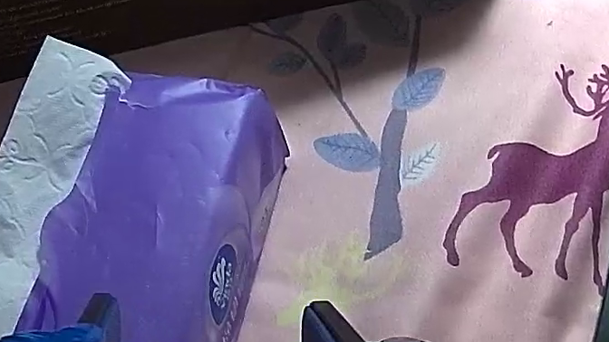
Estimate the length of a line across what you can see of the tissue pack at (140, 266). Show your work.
Physical size ≈ 8.4 cm
Edge pixels: (40, 238), (247, 297)
Apparent size = sqrt((247 - 40)^2 + (297 - 238)^2) = 215 px
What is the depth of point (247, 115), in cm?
25.8
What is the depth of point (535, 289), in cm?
24.4
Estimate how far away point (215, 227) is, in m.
0.24
